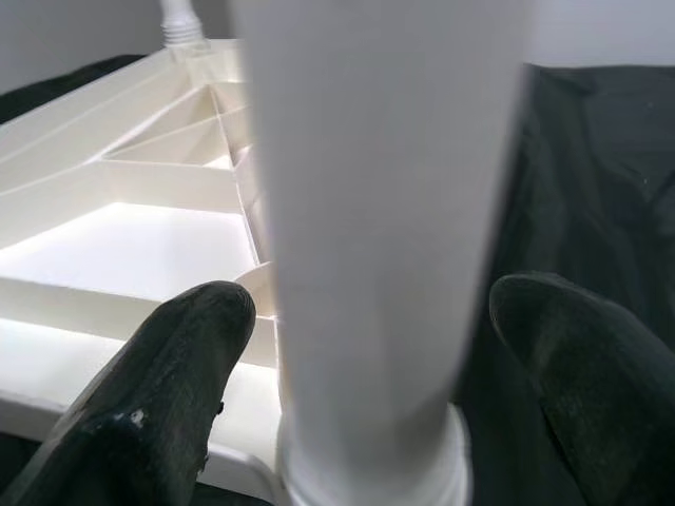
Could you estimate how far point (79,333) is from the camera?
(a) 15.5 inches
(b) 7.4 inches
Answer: b
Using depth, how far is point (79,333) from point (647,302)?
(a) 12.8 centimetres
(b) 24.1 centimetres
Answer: b
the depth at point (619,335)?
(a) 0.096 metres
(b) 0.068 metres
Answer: b
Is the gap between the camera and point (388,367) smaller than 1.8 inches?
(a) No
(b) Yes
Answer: a
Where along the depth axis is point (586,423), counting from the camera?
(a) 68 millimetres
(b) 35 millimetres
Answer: a
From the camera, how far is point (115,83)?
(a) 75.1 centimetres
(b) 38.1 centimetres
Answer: b
